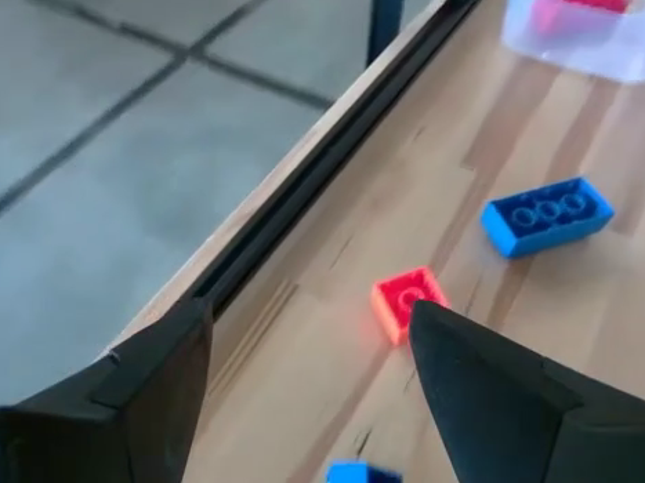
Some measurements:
From the wrist camera's view, on which side of the gripper, left or right, could another object sit without sharing the blue block located at [543, 218]'s side? left
In image pixel coordinates, with x growing rightward, does the small orange-red block located at [410, 287] have a larger x value than the blue block located at [543, 218]? no
